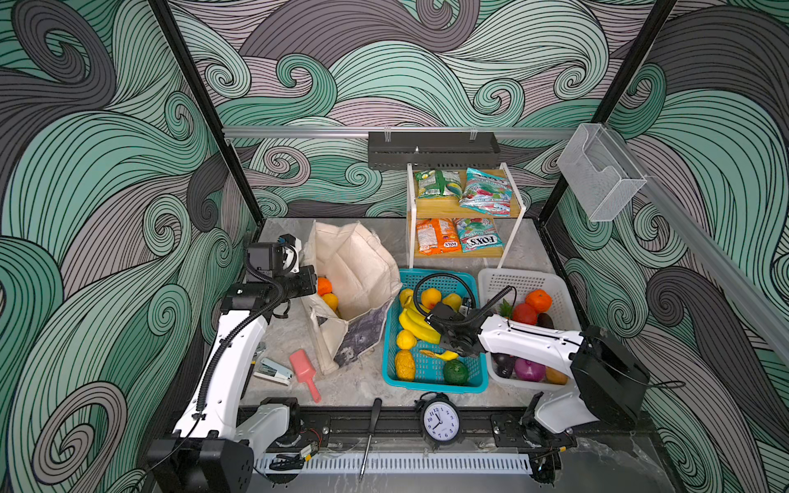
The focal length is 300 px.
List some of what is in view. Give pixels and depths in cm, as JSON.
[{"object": "green Fox's candy bag", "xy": [474, 233], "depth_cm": 93.3}, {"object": "black alarm clock", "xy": [440, 422], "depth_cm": 74.2}, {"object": "white stapler", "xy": [269, 370], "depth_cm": 83.2}, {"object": "black handled screwdriver", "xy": [378, 402], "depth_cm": 78.0}, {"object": "green yellow snack bag", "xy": [435, 182], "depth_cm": 79.7}, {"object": "pink plastic scoop", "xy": [305, 368], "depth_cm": 83.0}]
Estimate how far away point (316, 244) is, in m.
0.86
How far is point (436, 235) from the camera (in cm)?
93.4
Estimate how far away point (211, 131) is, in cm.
94.6
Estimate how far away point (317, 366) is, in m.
0.85
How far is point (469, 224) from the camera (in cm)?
95.0
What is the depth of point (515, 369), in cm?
82.4
